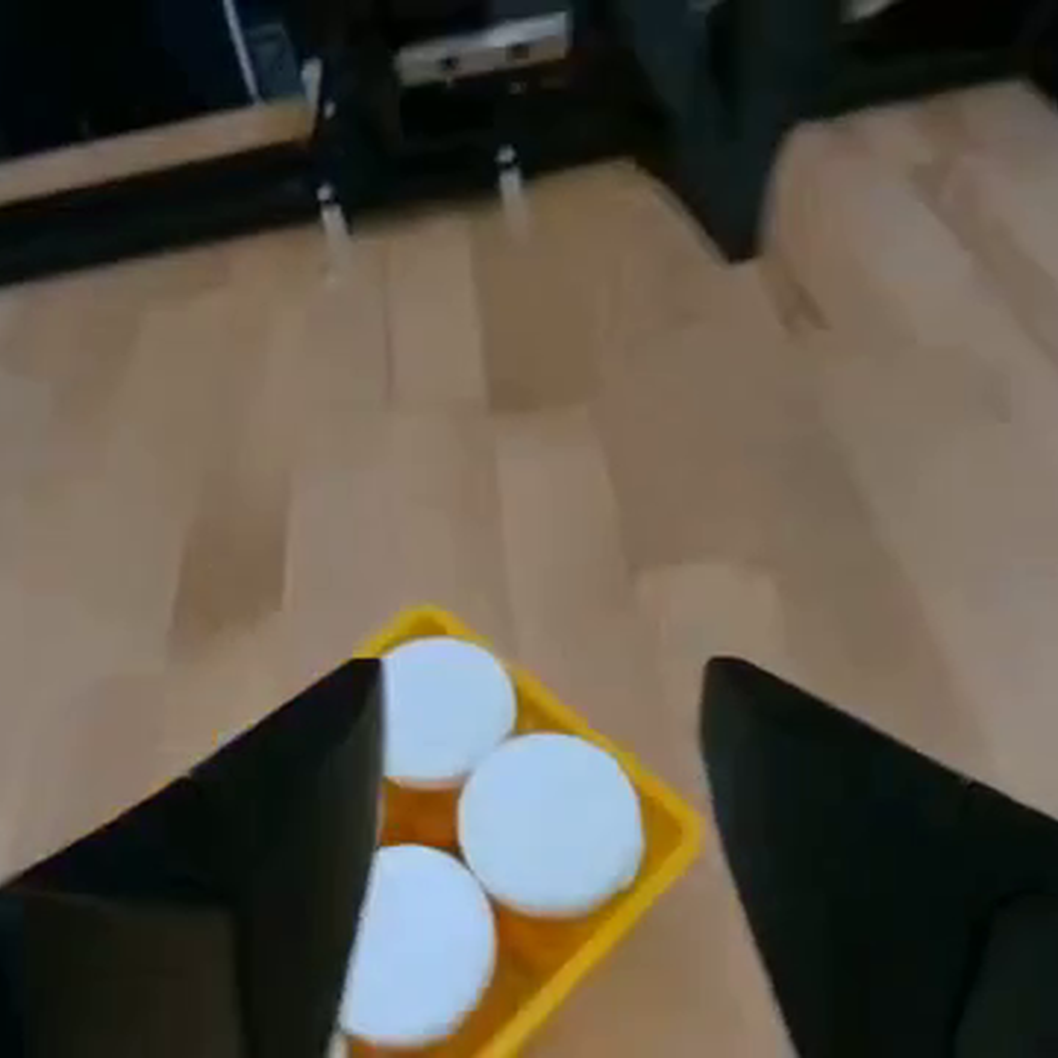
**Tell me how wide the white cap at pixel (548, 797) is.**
around 4.2 cm

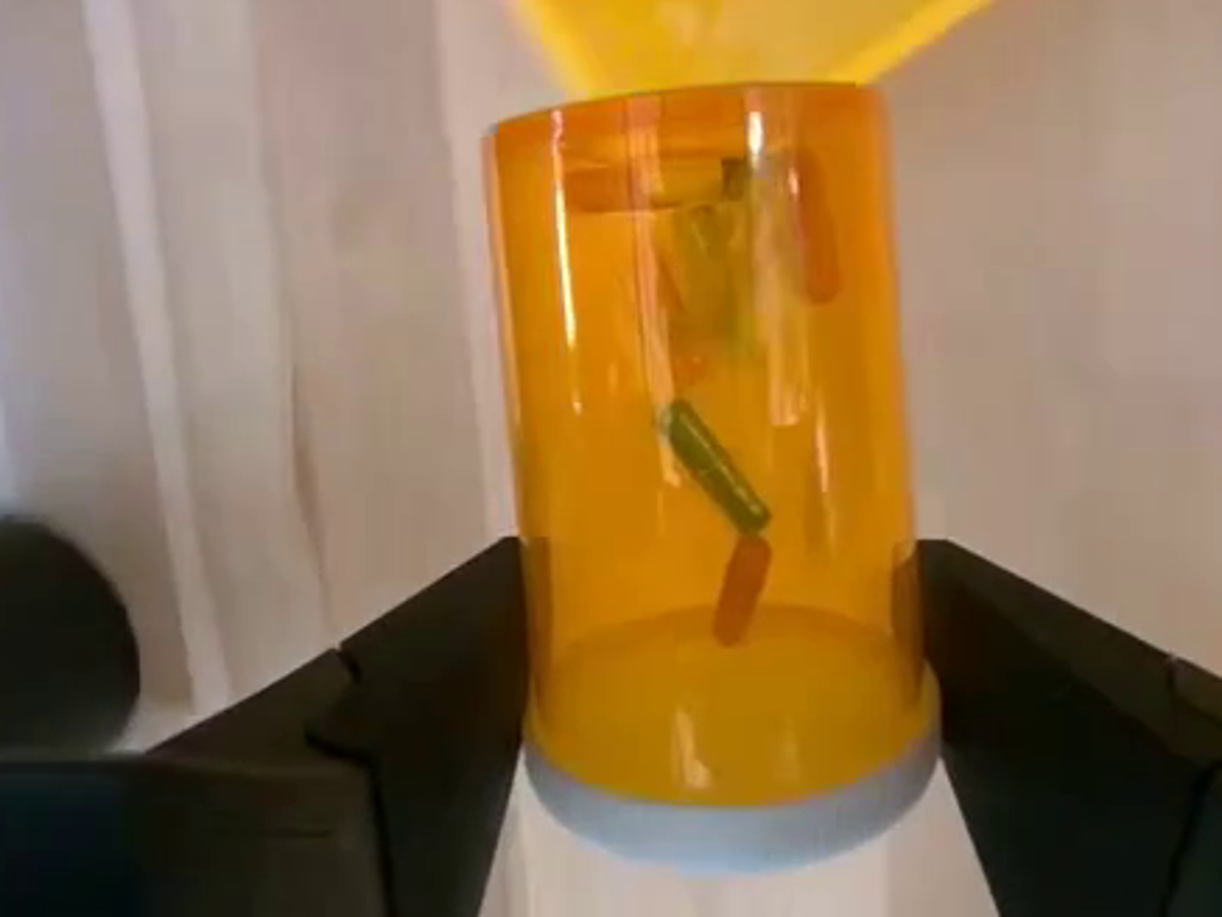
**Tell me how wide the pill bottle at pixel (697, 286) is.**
around 3.9 cm

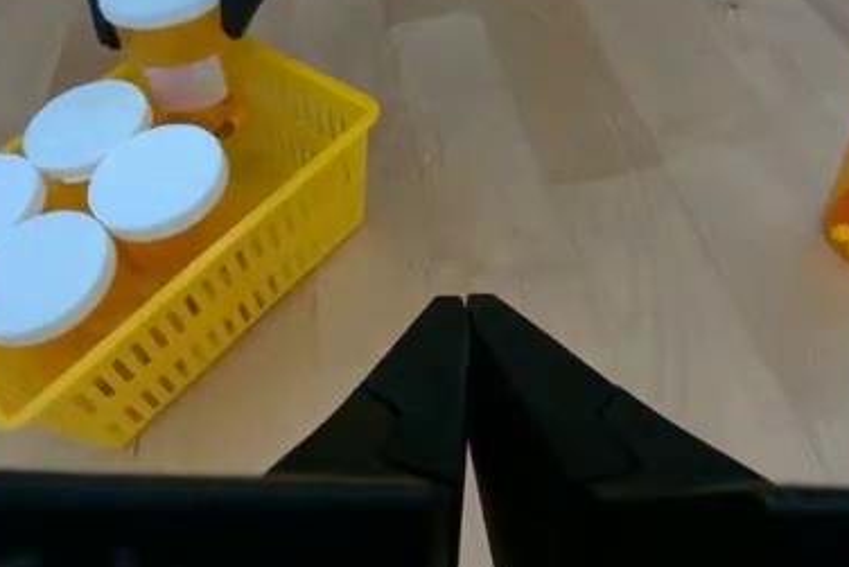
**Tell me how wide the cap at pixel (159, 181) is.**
around 4.1 cm

